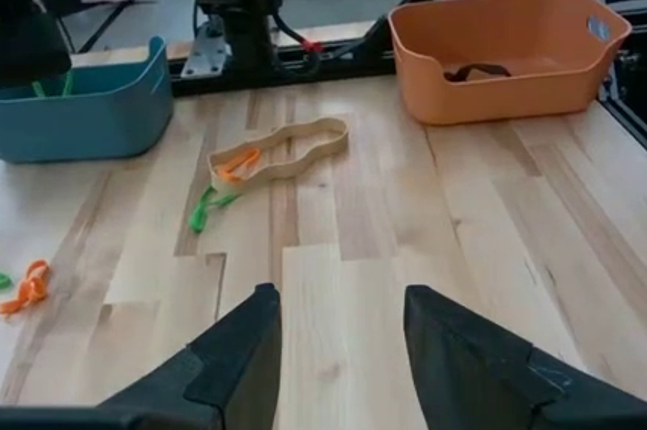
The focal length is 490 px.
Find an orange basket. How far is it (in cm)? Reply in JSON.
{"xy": [543, 35], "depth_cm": 54.1}
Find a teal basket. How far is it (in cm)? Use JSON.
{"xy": [105, 123], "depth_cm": 46.5}
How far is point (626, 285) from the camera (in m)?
0.319
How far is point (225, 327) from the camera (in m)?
0.082
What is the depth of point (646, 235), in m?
0.349
